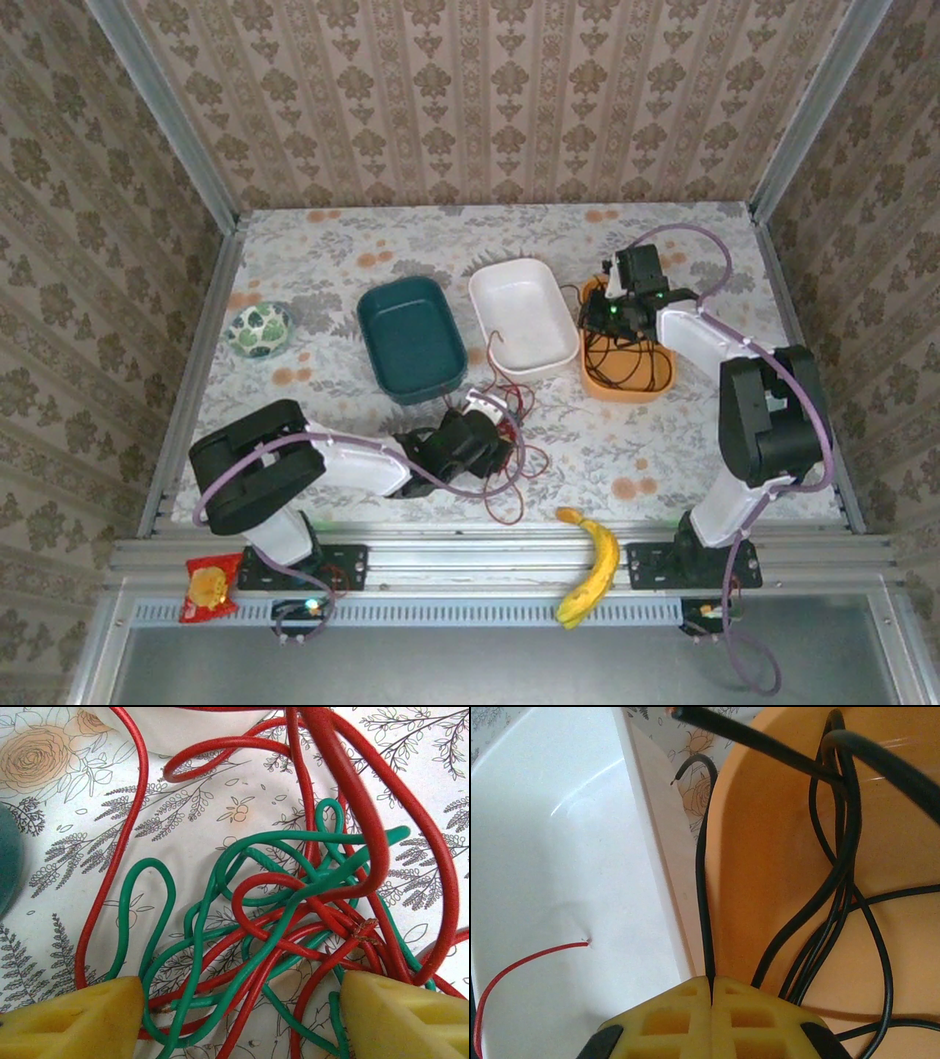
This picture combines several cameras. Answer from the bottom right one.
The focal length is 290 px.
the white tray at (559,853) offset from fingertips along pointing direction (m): 0.159
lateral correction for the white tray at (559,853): left
